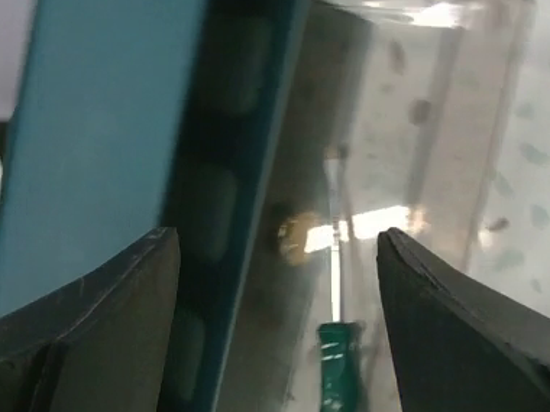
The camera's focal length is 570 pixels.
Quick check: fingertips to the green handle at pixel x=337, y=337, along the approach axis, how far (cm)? 4.5
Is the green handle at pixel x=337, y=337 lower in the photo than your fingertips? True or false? True
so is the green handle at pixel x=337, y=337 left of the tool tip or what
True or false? False
